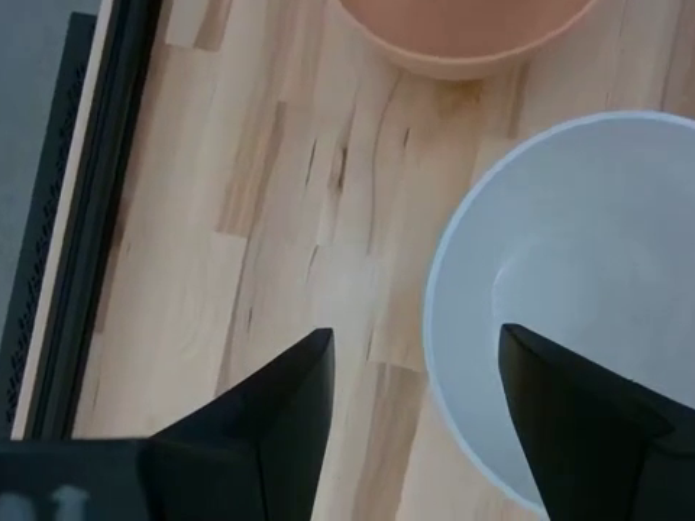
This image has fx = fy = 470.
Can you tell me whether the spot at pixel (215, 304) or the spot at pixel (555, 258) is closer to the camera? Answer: The spot at pixel (555, 258) is closest.
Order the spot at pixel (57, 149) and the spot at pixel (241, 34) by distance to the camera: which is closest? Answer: The spot at pixel (241, 34), it seems.
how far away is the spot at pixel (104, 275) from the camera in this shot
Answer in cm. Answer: Maybe 32.7 cm.
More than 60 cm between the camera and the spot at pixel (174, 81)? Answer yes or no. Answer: no
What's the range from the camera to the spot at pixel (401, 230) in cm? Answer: Around 28.9 cm.
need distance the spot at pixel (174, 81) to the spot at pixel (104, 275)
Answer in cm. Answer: About 14.0 cm, straight-line.
